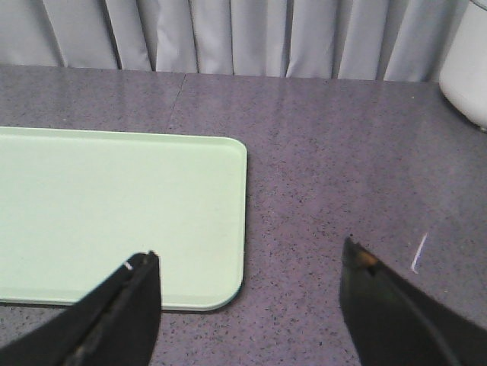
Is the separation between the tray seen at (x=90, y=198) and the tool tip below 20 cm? No
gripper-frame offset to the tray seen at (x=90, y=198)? 17.5 cm left, then 10.4 cm down, then 28.8 cm forward
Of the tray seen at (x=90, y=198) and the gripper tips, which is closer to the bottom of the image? The gripper tips
